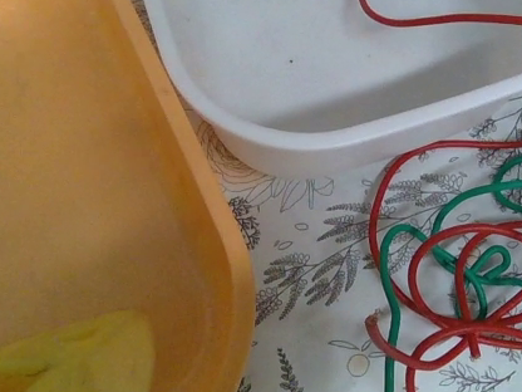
Q1. Compared with the orange bin at (54, 162), which side is the white bin at (305, 137) on in the image, left or right?
A1. right

Q2. Can you tell me whether moving the gripper 40 mm forward would bring its fingertips beyond the white bin at (305, 137)?
A2. no

Q3. Is a 55 mm forward movement of the gripper going to undershoot the orange bin at (54, 162) with the fingertips?
A3. yes

